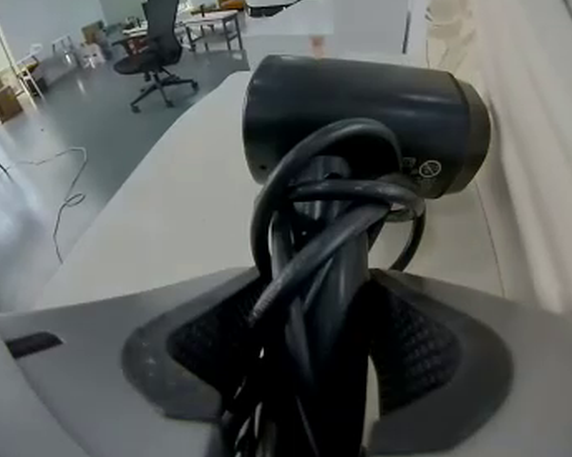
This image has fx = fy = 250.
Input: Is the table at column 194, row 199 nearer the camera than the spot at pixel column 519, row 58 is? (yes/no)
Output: no
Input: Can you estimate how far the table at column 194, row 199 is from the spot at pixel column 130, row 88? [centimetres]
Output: 336 centimetres
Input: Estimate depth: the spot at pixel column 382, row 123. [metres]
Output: 0.10 metres
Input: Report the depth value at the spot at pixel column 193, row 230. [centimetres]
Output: 27 centimetres
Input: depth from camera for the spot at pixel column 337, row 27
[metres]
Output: 0.63 metres
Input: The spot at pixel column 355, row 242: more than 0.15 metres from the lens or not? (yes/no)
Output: no
